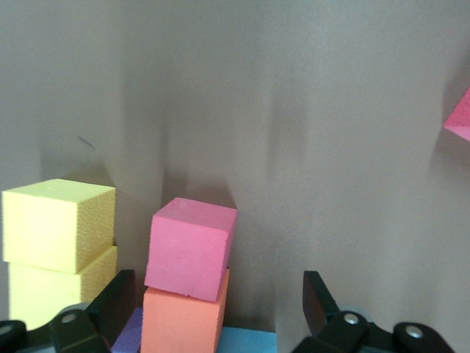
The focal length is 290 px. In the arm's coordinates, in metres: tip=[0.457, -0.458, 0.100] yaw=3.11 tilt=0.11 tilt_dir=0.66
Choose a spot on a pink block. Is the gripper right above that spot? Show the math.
Pink block: at (192, 233)
Where the gripper would land: (230, 247)
Error right in the picture ~ -0.027 m
Error up in the picture ~ 0.015 m
Picture right, in the arm's axes = (cos(yaw), sin(yaw)) = (cos(3.11), sin(3.11)) = (-1.000, 0.032)
Picture up, in the arm's axes = (-sin(yaw), cos(yaw)) = (-0.032, -1.000)
Move = error right * picture right + error up * picture up = -0.027 * (-1.000, 0.032) + 0.015 * (-0.032, -1.000) = (0.027, -0.016) m
Goal = tip + move = (0.457, -0.458) + (0.027, -0.016) = (0.484, -0.474) m
Length of the move = sqrt(0.027**2 + (-0.016)**2) = 0.031 m
Lined up (within 0.02 m)? 0.031 >= 0.02, so no
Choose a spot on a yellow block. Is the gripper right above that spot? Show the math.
Yellow block: at (57, 220)
Where the gripper would land: (230, 247)
Error right in the picture ~ -0.135 m
Error up in the picture ~ 0.024 m
Picture right, in the arm's axes = (cos(yaw), sin(yaw)) = (cos(3.11), sin(3.11)) = (-1.000, 0.032)
Picture up, in the arm's axes = (-sin(yaw), cos(yaw)) = (-0.032, -1.000)
Move = error right * picture right + error up * picture up = -0.135 * (-1.000, 0.032) + 0.024 * (-0.032, -1.000) = (0.134, -0.028) m
Goal = tip + move = (0.457, -0.458) + (0.134, -0.028) = (0.591, -0.486) m
Length of the move = sqrt(0.134**2 + (-0.028)**2) = 0.137 m
Lined up (within 0.02 m)? 0.137 >= 0.02, so no
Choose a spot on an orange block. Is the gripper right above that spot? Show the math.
Orange block: at (180, 323)
Where the gripper would land: (230, 247)
Error right in the picture ~ -0.040 m
Error up in the picture ~ -0.059 m
Picture right, in the arm's axes = (cos(yaw), sin(yaw)) = (cos(3.11), sin(3.11)) = (-1.000, 0.032)
Picture up, in the arm's axes = (-sin(yaw), cos(yaw)) = (-0.032, -1.000)
Move = error right * picture right + error up * picture up = -0.040 * (-1.000, 0.032) + (-0.059) * (-0.032, -1.000) = (0.042, 0.058) m
Goal = tip + move = (0.457, -0.458) + (0.042, 0.058) = (0.499, -0.400) m
Length of the move = sqrt(0.042**2 + 0.058**2) = 0.072 m
Lined up (within 0.02 m)? 0.072 >= 0.02, so no
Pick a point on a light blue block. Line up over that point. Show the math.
Light blue block: at (236, 340)
Where the gripper would land: (230, 247)
Error right in the picture ~ -0.002 m
Error up in the picture ~ -0.109 m
Picture right, in the arm's axes = (cos(yaw), sin(yaw)) = (cos(3.11), sin(3.11)) = (-1.000, 0.032)
Picture up, in the arm's axes = (-sin(yaw), cos(yaw)) = (-0.032, -1.000)
Move = error right * picture right + error up * picture up = -0.002 * (-1.000, 0.032) + (-0.109) * (-0.032, -1.000) = (0.005, 0.109) m
Goal = tip + move = (0.457, -0.458) + (0.005, 0.109) = (0.462, -0.349) m
Length of the move = sqrt(0.005**2 + 0.109**2) = 0.109 m
Lined up to begin with (within 0.02 m)? 0.109 >= 0.02, so no
